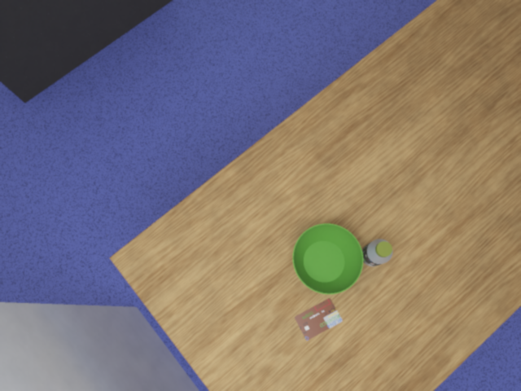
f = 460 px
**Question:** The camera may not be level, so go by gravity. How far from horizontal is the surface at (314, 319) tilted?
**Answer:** Around 0°.

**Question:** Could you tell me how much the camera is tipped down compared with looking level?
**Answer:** Around 76°.

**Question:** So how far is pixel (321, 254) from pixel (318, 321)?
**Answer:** Around 13.8 centimetres.

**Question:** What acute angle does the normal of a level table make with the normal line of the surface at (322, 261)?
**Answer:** Around 0°.

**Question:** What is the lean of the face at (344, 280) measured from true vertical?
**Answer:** Around 27°.

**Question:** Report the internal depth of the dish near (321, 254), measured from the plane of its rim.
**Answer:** Around 5.8 centimetres.

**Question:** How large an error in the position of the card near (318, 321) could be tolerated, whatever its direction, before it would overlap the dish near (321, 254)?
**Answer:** Around 2.7 centimetres.

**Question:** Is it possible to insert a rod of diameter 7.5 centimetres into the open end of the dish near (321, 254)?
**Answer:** Yes.

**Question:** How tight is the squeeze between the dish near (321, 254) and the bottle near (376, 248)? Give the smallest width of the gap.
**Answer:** Around 0.9 centimetres.

